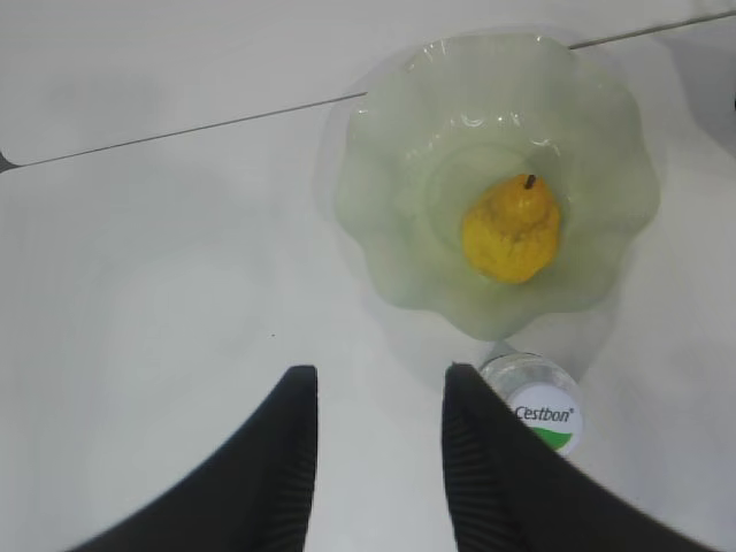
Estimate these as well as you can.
In order to align with the bottle, should the arm translate left or right?
The answer is right.
What is the depth gap between the gripper fingertips and the bottle, along the approach direction only?
105 mm along the approach axis.
